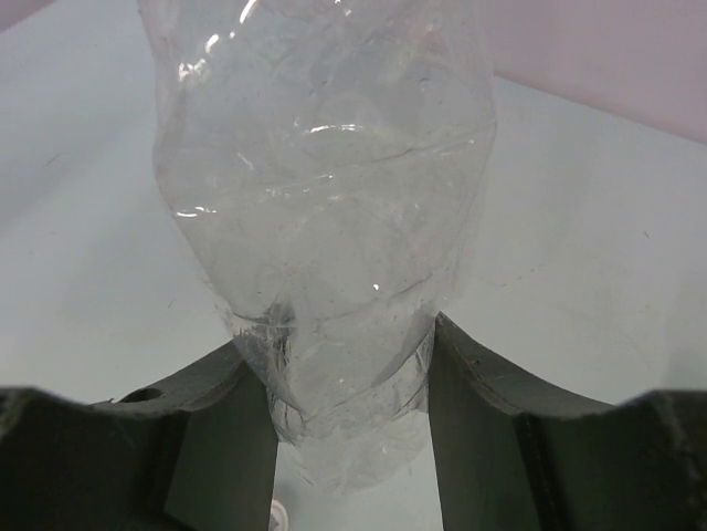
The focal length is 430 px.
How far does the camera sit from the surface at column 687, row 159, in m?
0.497 m.
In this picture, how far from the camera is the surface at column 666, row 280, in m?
0.411 m.
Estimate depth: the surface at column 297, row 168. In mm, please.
468 mm.
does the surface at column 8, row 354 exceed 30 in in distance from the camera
No.
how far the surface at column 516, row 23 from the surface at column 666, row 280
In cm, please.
34.0 cm.
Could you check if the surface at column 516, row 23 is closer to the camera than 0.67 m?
Yes.
